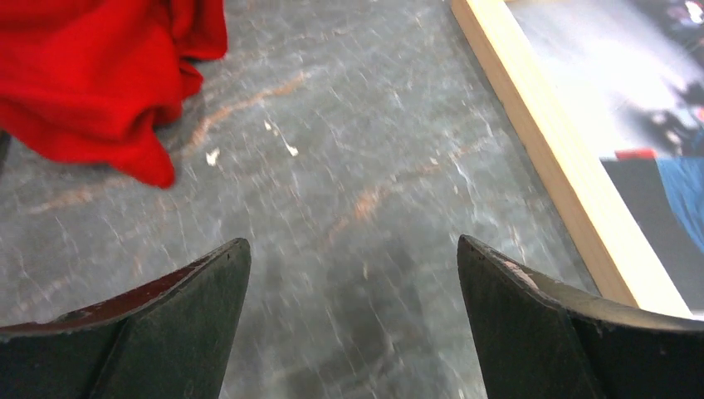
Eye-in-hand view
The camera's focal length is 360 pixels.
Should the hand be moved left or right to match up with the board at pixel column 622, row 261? Right.
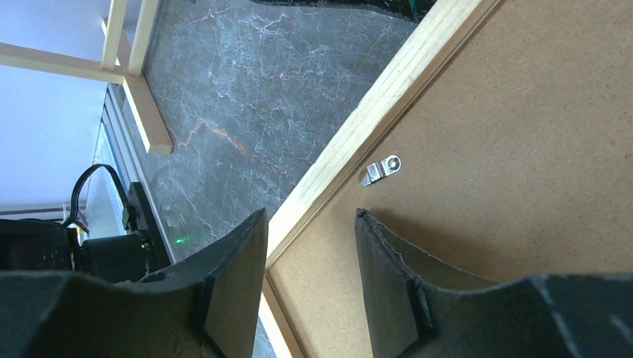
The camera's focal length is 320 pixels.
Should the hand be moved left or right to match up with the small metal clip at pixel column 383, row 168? Right.
